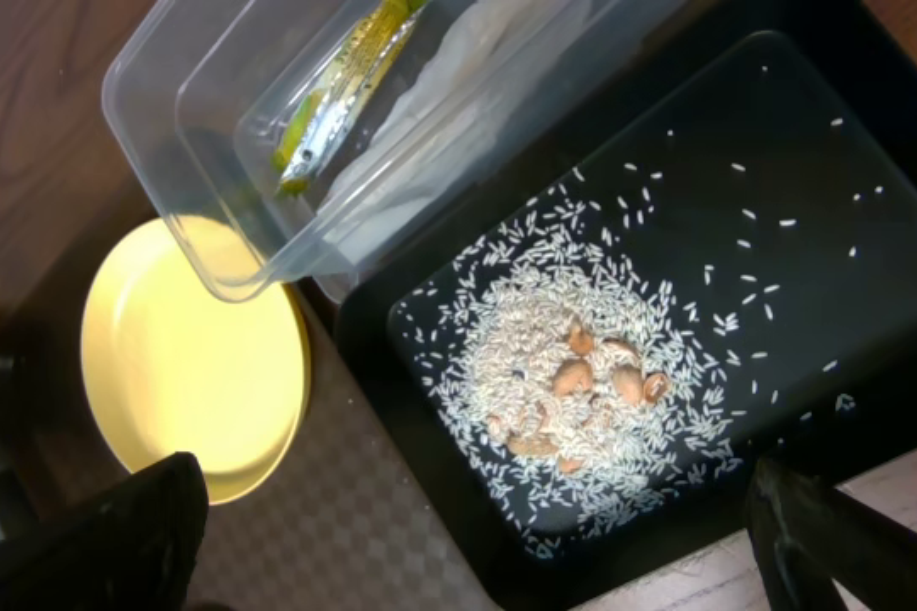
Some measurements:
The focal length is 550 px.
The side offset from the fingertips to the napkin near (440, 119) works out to 1.3 centimetres left.
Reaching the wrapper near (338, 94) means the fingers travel 6.9 centimetres left, 5.2 centimetres up and 23.1 centimetres forward.
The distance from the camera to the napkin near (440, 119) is 22.3 centimetres.
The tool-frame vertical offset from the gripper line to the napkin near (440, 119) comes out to 4.6 centimetres up.
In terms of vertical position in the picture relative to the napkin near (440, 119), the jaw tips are further down.
